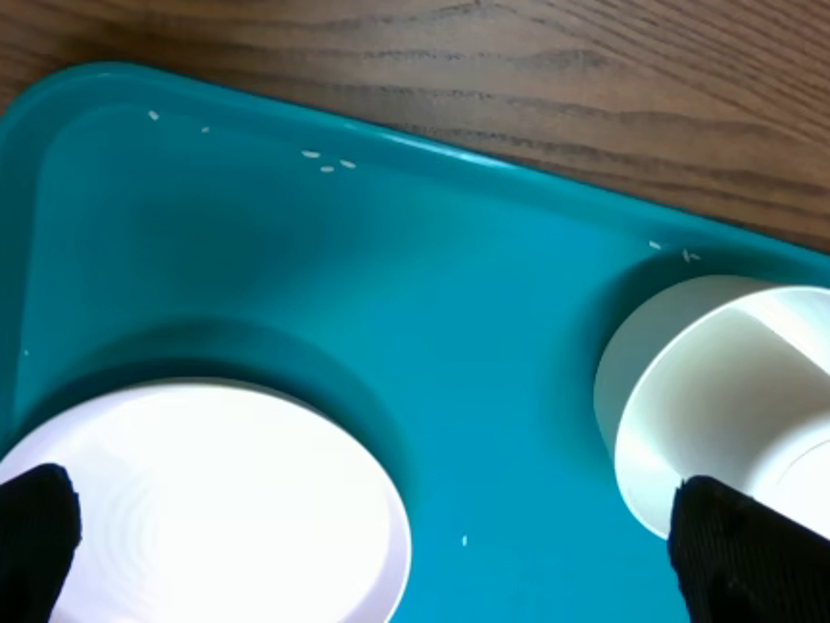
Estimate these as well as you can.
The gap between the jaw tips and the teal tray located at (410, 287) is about 16.7 cm.
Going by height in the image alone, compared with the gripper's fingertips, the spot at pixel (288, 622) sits lower.
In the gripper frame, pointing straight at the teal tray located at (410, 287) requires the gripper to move down.
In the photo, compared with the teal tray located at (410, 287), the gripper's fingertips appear lower.
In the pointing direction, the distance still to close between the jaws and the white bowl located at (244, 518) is 13.8 cm.
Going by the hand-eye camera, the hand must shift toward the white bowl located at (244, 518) down.
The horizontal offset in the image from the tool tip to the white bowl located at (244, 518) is 6.0 cm to the left.
